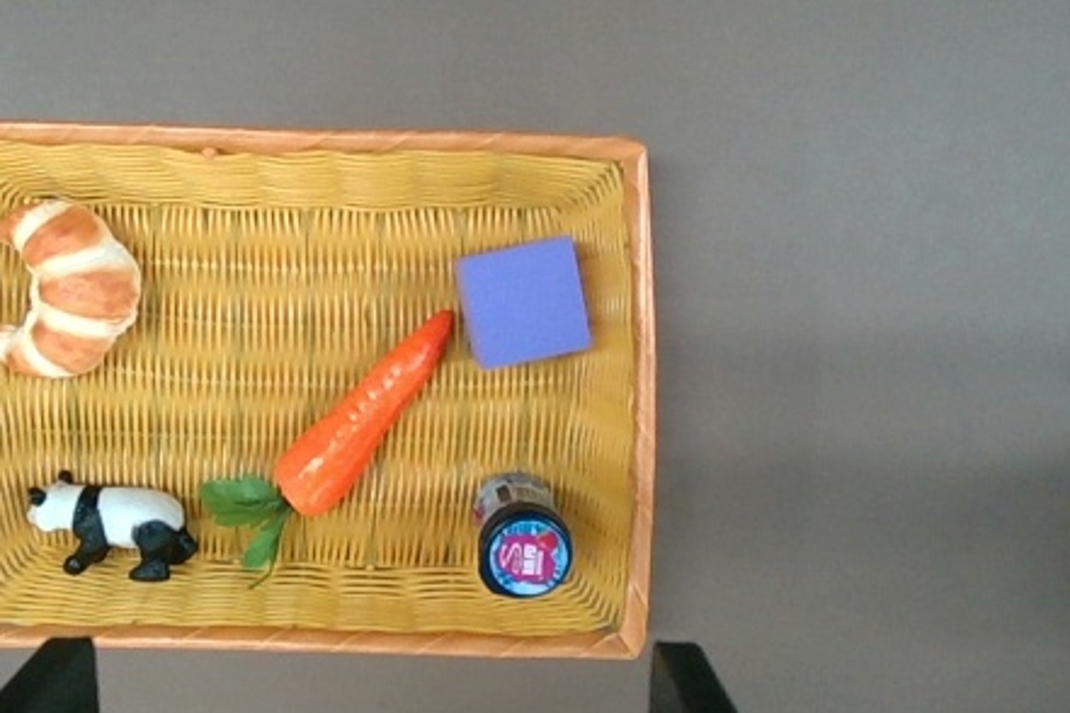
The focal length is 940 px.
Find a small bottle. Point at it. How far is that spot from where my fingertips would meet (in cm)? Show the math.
Where the fingertips would meet: pixel (373, 698), depth: about 16.4 cm
Small bottle: pixel (525, 539), depth: about 48.3 cm
Ahead = object depth - fingertip depth = 48.3 - 16.4 = 31.9 cm
Right of the fingertips: about 5.8 cm
Down from the fingertips: about 3.9 cm
Straight-line distance = sqrt(ahead^2 + right^2 + down^2) = sqrt(31.9^2 + 5.8^2 + 3.9^2) = 32.7 cm
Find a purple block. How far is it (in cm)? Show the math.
Location: (525, 301)
Opposite edges: (463, 315), (580, 292)
Span in the image = sqrt((580 - 463)^2 + (315 - 292)^2) = 119 px
Real span: about 6.2 cm
Distance from the camera = focal length * real span / span in the image = 940 * 6.2 / 119 = 49.0 cm
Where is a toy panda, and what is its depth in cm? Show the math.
Location: (110, 515)
Opposite edges: (27, 514), (195, 549)
Span in the image = sqrt((195 - 27)^2 + (549 - 514)^2) = 172 px
Real span: about 9.7 cm
Distance from the camera = focal length * real span / span in the image = 940 * 9.7 / 172 = 53.0 cm
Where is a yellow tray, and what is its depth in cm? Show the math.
Location: (292, 248)
Opposite edges: (270, 647), (279, 133)
Span in the image = sqrt((279 - 270)^2 + (647 - 133)^2) = 514 px
Real span: about 27.5 cm
Distance from the camera = focal length * real span / span in the image = 940 * 27.5 / 514 = 50.3 cm
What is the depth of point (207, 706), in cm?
58.2
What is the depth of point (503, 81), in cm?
55.3
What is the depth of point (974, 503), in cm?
58.0
